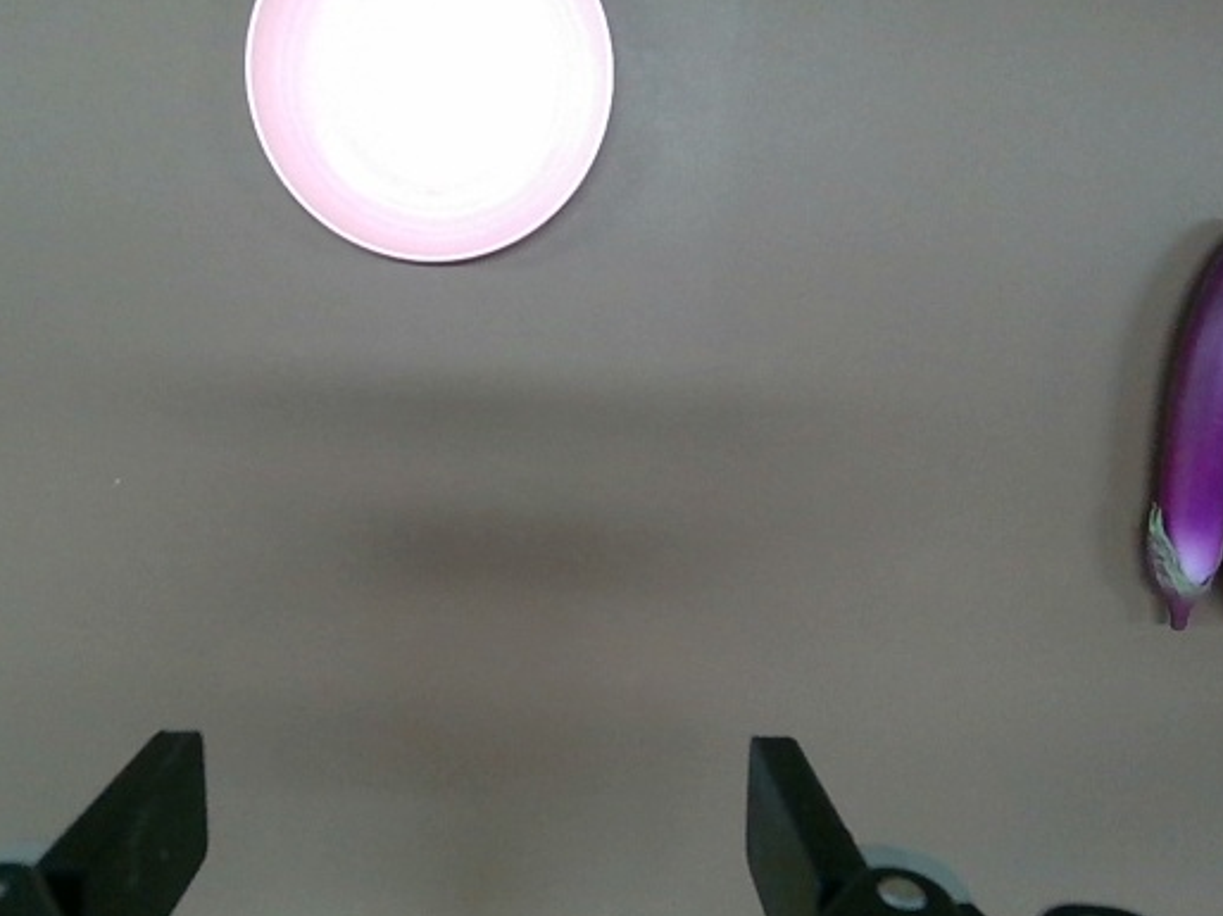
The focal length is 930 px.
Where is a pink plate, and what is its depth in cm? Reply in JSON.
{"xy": [429, 70], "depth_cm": 50.7}
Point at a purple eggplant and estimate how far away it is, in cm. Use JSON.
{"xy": [1217, 396], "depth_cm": 52.2}
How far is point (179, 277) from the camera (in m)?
0.536
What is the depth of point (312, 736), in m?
0.592
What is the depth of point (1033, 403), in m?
0.555
